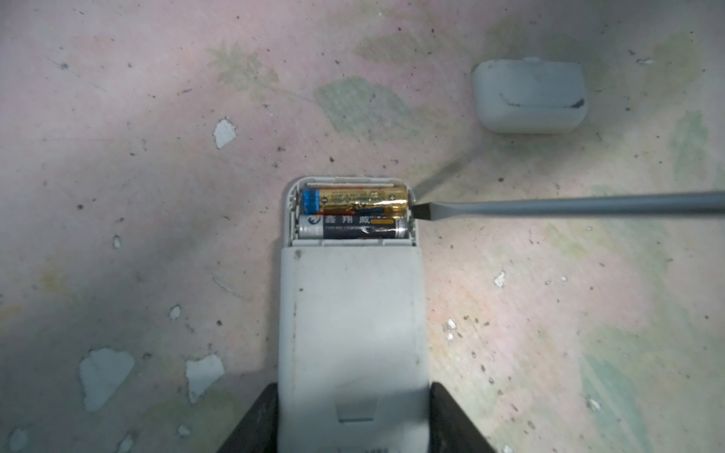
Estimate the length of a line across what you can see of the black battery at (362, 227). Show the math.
Real span ≈ 4.3 cm
Edge pixels: (298, 226), (407, 228)
Apparent span = √((407 − 298)² + (228 − 226)²) = 109 px
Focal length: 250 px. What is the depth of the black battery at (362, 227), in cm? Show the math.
Distance = focal length × real span / apparent span = 250 × 4.3 / 109 = 9.9 cm
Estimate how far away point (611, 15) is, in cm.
14.4
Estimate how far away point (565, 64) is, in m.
0.124
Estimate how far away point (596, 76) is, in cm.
13.7
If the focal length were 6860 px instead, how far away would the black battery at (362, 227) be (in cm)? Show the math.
Distance = focal length × real span / apparent span = 6860 × 4.3 / 109 = 270.6 cm
